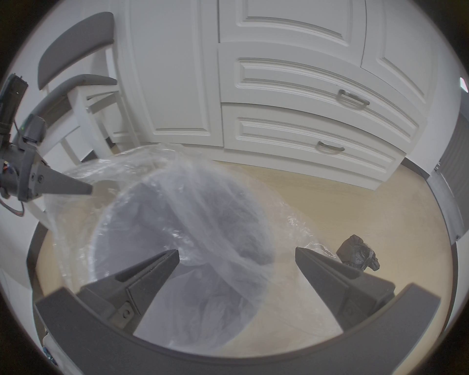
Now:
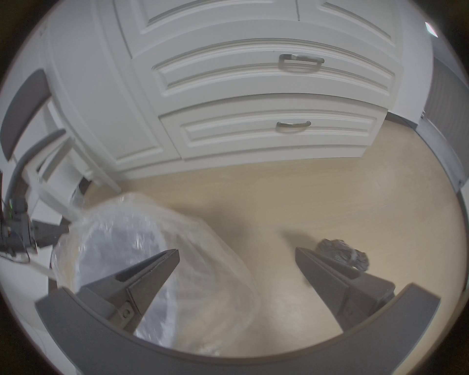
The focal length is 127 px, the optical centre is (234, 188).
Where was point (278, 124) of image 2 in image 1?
[319, 142]
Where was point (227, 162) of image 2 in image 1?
[263, 164]
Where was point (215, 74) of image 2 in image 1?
[286, 86]
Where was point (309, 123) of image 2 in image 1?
[343, 149]
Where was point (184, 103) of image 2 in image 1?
[251, 100]
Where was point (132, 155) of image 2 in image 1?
[174, 130]
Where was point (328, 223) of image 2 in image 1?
[342, 237]
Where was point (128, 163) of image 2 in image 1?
[166, 137]
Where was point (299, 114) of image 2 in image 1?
[338, 139]
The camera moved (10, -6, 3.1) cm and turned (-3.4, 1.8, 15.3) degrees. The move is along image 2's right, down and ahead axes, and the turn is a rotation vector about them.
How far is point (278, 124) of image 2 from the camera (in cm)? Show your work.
Match in image 1: (319, 142)
Lens distortion: too large to triangulate
Estimated depth: about 34.4 cm
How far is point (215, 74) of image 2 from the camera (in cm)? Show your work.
Match in image 1: (286, 86)
Lens distortion: too large to triangulate
Estimated depth: about 23.4 cm
